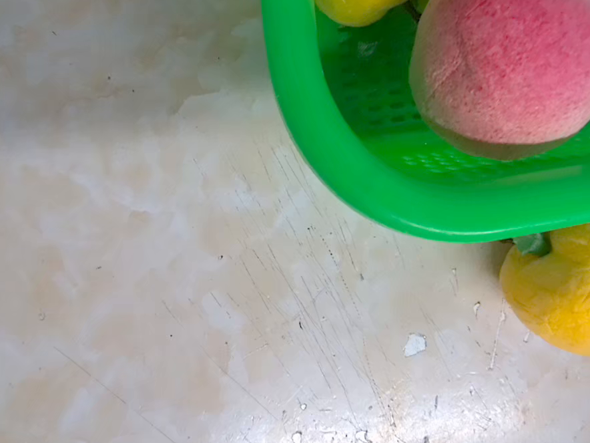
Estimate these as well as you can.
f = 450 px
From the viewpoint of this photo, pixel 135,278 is 22 cm away.
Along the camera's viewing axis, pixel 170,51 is 22 cm out.
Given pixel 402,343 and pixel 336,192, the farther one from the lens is pixel 402,343.
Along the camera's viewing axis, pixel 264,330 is 24 cm out.
